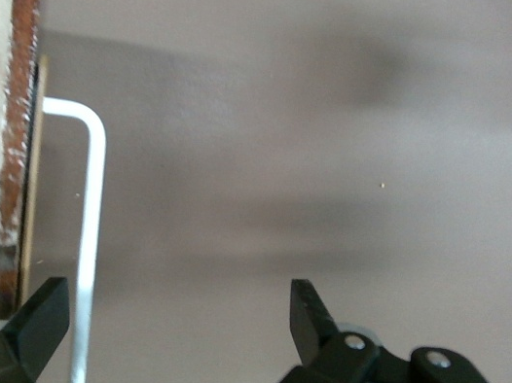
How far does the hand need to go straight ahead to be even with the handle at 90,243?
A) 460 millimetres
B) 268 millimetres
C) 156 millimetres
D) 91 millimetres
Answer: C) 156 millimetres
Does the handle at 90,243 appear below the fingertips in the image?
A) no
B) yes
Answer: A) no
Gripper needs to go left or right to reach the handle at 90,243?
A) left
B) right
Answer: A) left
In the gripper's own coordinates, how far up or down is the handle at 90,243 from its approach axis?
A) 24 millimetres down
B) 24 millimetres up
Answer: A) 24 millimetres down
